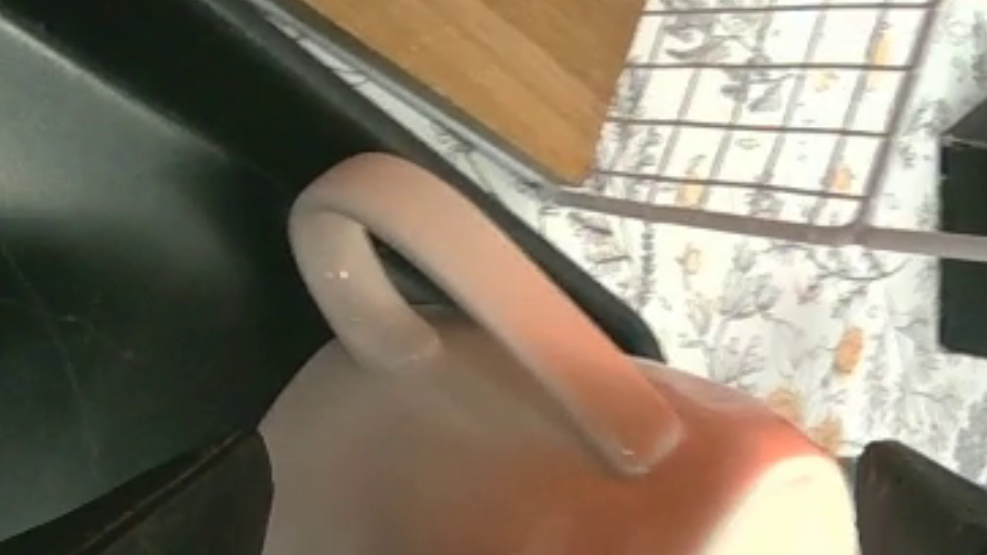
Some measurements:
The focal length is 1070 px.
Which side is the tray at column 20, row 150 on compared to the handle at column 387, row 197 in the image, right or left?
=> left
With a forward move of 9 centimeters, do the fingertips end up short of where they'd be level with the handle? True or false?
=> false
